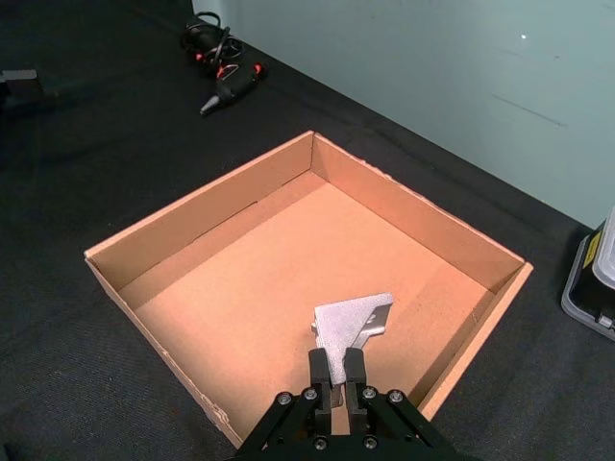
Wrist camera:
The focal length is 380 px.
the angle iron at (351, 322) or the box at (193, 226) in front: the angle iron
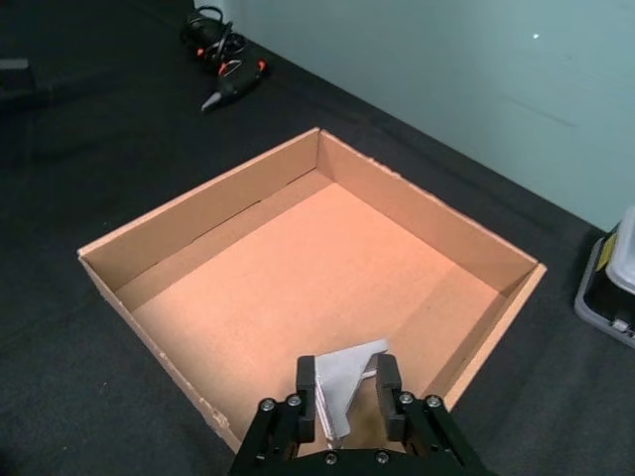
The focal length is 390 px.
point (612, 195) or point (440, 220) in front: point (440, 220)
